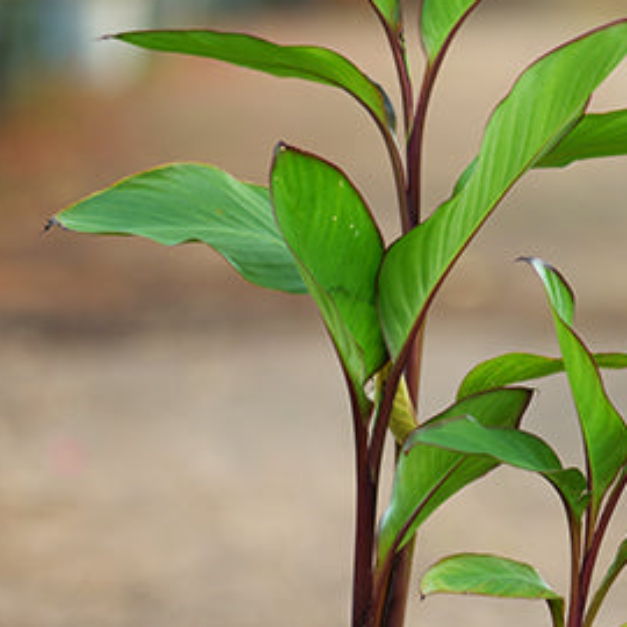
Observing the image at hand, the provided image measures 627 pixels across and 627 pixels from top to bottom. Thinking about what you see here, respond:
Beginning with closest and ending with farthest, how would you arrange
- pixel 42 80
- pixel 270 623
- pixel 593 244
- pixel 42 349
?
pixel 270 623
pixel 42 349
pixel 593 244
pixel 42 80

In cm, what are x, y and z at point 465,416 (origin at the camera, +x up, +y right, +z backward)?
(-14, 21, -308)

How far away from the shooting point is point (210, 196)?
316cm

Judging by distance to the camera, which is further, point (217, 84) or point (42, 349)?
point (217, 84)

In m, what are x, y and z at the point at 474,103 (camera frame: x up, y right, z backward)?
(2.03, 1.56, -22.15)

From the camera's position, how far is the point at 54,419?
8.91 meters

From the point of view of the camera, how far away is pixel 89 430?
28.5 ft

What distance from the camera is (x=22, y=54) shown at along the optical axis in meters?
23.1

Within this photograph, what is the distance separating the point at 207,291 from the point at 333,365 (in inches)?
91.1

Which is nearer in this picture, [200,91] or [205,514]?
[205,514]

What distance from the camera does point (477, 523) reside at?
725 cm

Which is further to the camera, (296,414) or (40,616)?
(296,414)

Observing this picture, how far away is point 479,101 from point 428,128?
2485 millimetres

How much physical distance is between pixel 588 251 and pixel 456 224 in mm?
10765

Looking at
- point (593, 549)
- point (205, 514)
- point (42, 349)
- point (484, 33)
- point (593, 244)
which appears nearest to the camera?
point (593, 549)

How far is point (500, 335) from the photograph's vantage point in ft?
35.9

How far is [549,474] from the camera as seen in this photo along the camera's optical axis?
316 centimetres

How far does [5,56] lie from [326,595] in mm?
15971

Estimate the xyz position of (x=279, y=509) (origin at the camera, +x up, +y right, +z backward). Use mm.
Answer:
(-638, -110, -7441)

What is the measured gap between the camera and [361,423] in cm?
326

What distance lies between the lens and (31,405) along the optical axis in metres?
9.19

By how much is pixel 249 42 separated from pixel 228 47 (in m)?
0.03

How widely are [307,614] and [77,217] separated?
3268 millimetres
